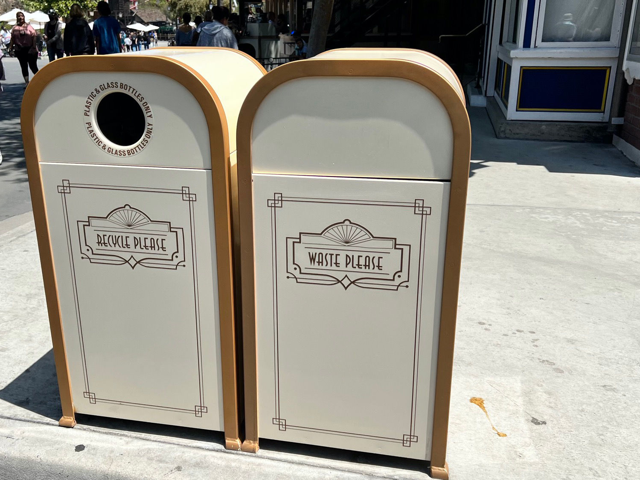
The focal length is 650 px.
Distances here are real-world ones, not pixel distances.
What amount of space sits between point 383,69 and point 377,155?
0.27 meters

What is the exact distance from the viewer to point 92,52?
12.6 meters

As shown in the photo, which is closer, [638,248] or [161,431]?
[161,431]

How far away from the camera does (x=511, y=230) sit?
531 centimetres

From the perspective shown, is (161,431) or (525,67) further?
(525,67)

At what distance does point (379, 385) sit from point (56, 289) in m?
1.32

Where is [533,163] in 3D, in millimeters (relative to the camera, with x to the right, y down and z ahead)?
(2478, -886, 7633)

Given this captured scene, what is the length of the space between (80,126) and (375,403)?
1473 mm

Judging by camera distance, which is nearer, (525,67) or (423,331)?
(423,331)

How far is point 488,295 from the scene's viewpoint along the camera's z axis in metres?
4.08

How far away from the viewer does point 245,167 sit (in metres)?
2.21

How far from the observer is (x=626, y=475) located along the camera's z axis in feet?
8.08

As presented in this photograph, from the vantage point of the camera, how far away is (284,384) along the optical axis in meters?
2.47

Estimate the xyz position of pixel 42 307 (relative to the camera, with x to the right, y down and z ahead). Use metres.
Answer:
(-1.70, 0.42, 3.89)

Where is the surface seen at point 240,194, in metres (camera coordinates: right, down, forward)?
(-0.28, -0.16, 2.26)

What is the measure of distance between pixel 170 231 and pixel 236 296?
36cm

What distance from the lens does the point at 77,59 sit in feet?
7.27

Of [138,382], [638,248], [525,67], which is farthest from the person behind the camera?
[525,67]

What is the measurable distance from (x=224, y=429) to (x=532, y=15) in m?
7.89

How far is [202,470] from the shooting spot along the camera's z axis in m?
2.44

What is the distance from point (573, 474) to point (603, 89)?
7.17 metres

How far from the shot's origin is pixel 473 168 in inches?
290

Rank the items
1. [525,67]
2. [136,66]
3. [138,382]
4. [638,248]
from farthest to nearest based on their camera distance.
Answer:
[525,67] → [638,248] → [138,382] → [136,66]
